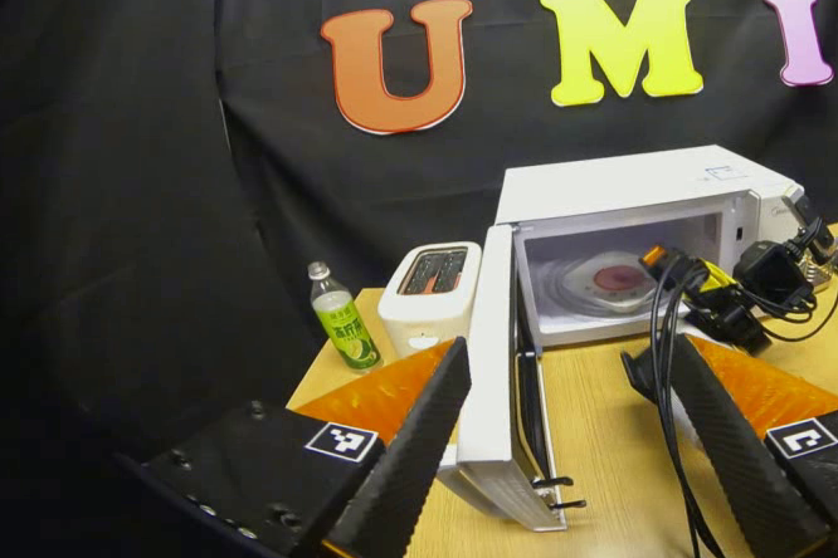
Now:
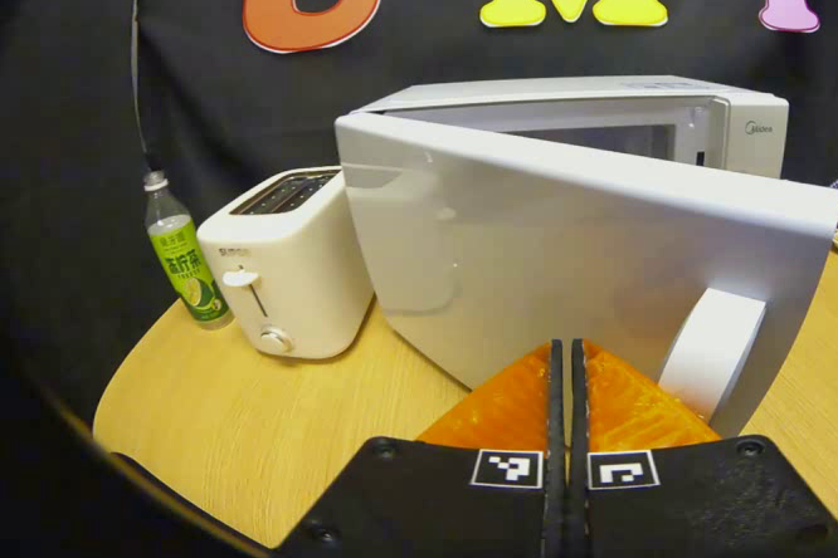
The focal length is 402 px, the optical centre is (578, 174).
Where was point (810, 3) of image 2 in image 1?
[826, 55]
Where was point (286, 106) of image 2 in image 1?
[390, 180]
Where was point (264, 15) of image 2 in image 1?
[358, 99]
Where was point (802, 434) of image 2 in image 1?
hidden
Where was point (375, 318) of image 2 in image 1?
hidden
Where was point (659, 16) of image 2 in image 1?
[697, 85]
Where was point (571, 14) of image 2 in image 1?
[625, 90]
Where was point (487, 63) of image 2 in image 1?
[559, 136]
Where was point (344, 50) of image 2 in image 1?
[437, 130]
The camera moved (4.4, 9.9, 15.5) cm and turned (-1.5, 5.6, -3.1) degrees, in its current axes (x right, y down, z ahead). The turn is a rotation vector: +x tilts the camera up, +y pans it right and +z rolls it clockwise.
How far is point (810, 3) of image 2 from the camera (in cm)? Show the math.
Same point in image 1: (826, 55)
Lens distortion: too large to triangulate
Depth ≈ 71.9 cm
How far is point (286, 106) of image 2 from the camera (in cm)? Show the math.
Same point in image 1: (390, 180)
Lens distortion: too large to triangulate
Depth ≈ 52.3 cm
